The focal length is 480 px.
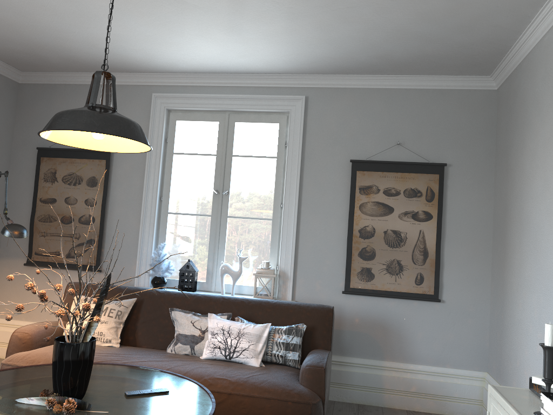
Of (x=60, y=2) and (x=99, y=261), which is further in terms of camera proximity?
(x=99, y=261)

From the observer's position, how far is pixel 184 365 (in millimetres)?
3051

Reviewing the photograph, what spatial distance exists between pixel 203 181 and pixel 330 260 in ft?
4.44

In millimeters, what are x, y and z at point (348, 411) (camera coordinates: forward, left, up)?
(3701, -553, -1600)

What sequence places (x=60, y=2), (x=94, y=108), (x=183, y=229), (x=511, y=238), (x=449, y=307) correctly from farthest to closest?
(x=183, y=229) > (x=449, y=307) > (x=511, y=238) > (x=60, y=2) > (x=94, y=108)

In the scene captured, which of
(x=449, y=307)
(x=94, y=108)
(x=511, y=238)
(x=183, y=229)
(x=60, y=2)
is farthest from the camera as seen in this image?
(x=183, y=229)

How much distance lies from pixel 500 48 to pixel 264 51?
1722mm

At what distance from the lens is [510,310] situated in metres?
3.34

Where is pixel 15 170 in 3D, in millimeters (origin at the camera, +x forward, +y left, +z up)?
(4678, 2545, 331)

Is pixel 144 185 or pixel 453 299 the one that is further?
pixel 144 185

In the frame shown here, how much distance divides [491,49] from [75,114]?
2.85 meters

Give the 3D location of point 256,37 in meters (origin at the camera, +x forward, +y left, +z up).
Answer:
(3.49, 0.14, 1.22)

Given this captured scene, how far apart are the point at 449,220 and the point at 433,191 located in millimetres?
273

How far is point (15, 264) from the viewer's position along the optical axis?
4584 millimetres

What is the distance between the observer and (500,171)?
3.75 m

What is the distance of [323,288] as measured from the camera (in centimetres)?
407

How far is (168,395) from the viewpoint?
2.31 m

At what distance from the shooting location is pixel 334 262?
4.08 m

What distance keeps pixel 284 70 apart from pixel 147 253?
204 centimetres

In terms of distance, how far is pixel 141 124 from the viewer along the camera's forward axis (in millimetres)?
4496

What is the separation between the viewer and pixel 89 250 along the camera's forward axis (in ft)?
14.5

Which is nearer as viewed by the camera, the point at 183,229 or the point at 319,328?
the point at 319,328

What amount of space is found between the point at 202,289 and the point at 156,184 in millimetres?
1048
